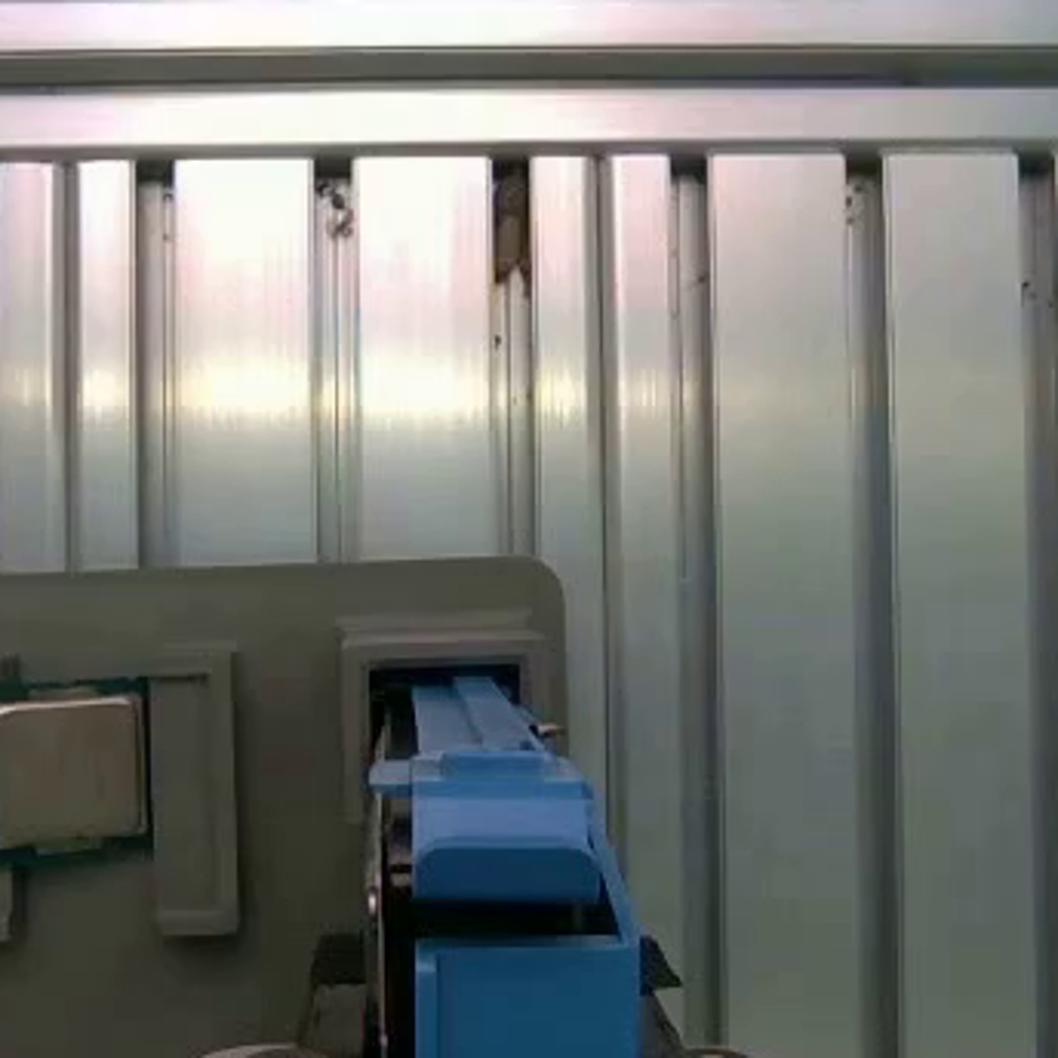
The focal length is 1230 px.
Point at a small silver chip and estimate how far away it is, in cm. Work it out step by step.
Location: (63, 751)
Endpoints: (58, 695), (67, 845)
Apparent size = √((67 − 58)² + (845 − 695)²) = 150 px
Actual size ≈ 3.1 cm
Depth = focal length × actual size / apparent size = 1230 × 3.1 / 150 = 25.4 cm
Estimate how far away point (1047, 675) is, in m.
0.276
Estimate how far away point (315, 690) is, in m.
0.260
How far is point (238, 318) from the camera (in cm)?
27.3
